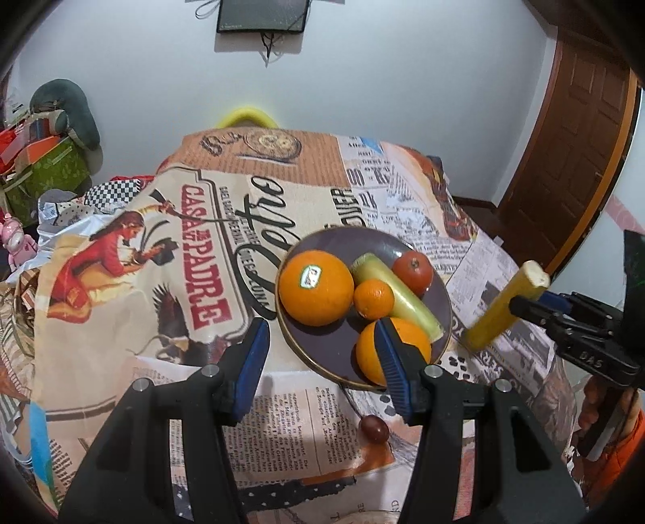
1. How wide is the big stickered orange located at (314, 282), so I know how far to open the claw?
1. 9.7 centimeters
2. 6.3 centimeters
2
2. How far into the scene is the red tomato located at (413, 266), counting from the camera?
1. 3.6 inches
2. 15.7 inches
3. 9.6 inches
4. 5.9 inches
3
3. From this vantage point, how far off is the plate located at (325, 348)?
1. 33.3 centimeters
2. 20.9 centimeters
2
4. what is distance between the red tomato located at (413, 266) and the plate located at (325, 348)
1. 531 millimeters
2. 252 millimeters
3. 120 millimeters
3
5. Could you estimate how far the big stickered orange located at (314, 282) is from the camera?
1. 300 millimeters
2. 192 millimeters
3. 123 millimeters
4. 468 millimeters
2
